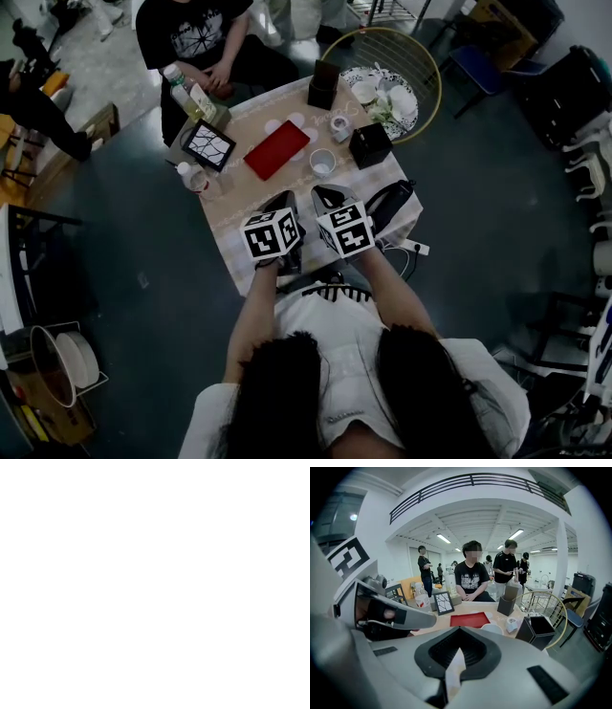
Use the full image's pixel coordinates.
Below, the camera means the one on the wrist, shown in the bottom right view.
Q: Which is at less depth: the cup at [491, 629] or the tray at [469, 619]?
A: the cup
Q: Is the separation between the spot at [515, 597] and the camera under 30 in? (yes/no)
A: yes
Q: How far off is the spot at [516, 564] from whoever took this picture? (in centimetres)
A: around 118.0 cm
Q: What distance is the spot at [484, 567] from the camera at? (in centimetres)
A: around 93.9 cm
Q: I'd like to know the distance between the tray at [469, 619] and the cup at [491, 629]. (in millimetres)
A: around 169 mm
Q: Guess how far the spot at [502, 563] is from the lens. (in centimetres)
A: around 120.4 cm
